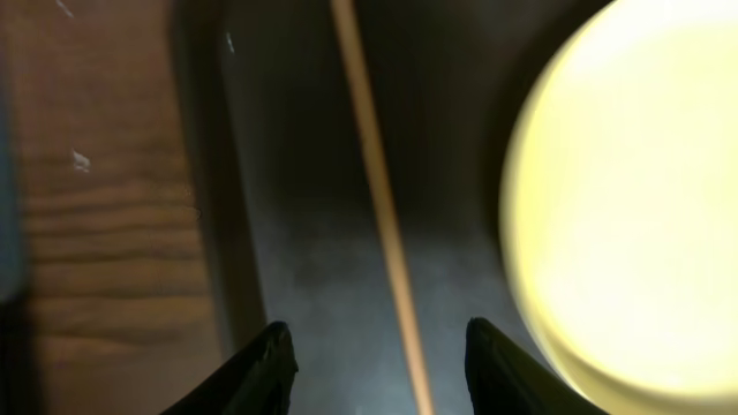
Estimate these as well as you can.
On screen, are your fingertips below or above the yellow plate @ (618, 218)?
Below.
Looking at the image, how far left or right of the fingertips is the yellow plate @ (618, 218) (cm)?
10.5 centimeters right.
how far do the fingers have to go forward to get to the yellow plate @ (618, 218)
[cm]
6.9 centimeters.
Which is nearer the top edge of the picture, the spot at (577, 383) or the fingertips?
The fingertips.
